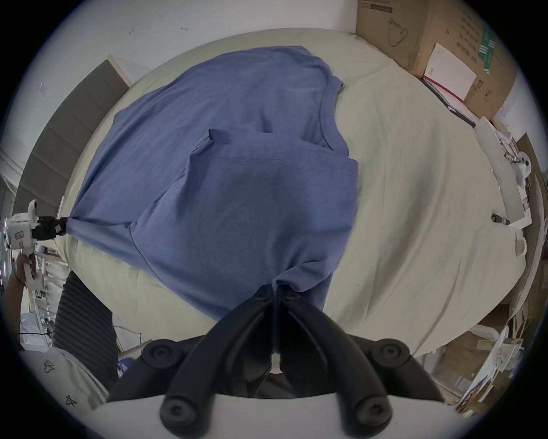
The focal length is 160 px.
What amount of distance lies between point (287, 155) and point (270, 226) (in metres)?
0.070

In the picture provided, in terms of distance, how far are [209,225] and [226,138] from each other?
0.323 feet

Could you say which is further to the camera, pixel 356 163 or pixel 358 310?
pixel 356 163

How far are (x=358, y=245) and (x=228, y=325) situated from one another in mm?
117

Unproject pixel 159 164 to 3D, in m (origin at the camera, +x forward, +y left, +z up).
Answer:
(0.182, 0.160, 0.077)

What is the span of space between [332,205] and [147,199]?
8.88 inches

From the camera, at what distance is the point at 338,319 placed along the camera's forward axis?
0.383 ft

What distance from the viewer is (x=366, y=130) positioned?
0.153m

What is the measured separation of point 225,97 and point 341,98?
0.554ft

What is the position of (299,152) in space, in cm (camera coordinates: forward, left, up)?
(14.6, -2.5, 6.5)

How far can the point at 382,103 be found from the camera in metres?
0.167

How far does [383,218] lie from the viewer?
0.127m

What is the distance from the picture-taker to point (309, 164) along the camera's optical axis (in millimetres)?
144

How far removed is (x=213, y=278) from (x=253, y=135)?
15.2 centimetres

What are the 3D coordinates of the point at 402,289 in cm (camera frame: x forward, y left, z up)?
(11.0, -11.9, -6.5)

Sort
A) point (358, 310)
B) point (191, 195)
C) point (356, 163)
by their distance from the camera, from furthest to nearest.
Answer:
point (191, 195) → point (356, 163) → point (358, 310)

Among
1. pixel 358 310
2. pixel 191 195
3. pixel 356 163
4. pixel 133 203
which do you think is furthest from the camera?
pixel 133 203

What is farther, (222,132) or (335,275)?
(222,132)

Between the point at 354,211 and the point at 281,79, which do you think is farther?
the point at 281,79

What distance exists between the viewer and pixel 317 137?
15.7 centimetres

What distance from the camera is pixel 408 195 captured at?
12.5 centimetres

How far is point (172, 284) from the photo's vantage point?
145mm

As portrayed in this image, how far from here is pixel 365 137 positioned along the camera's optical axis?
0.150 m
